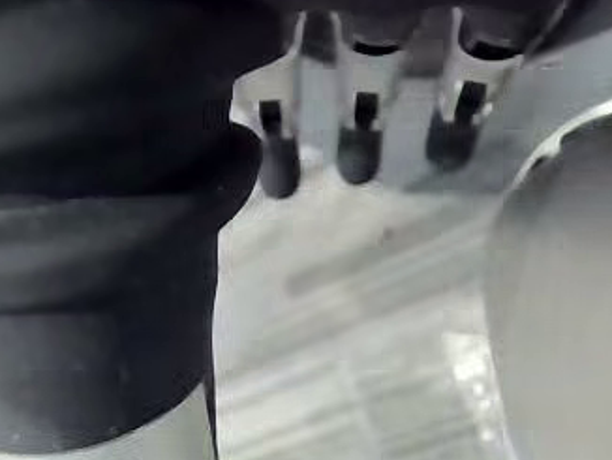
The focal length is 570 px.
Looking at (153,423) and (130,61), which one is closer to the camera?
(130,61)

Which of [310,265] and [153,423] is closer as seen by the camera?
[153,423]

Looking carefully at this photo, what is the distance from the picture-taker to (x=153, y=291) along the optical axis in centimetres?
7.5

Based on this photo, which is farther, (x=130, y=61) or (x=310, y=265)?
(x=310, y=265)

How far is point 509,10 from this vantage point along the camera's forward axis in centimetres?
9.6

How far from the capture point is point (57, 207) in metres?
0.066

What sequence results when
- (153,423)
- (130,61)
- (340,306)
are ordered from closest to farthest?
(130,61) < (153,423) < (340,306)

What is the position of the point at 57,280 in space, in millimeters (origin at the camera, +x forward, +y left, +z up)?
(68, 28, -6)

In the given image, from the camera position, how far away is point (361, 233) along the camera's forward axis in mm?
698

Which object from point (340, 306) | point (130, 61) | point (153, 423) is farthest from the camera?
point (340, 306)

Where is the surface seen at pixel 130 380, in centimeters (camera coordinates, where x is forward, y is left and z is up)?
(8.0, 2.4, -2.1)

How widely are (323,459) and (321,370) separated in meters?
0.111

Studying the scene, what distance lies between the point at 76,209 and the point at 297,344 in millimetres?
687

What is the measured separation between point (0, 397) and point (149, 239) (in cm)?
2.9

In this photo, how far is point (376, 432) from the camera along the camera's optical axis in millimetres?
683

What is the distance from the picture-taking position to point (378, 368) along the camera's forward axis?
0.684m

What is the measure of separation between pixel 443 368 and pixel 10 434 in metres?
0.614

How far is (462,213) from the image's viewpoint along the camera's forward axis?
0.640 metres

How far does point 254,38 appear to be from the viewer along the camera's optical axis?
6.7 centimetres

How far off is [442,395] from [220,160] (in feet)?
2.067

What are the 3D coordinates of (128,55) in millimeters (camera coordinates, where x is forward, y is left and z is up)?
(57, 17, 17)

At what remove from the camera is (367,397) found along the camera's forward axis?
0.690m
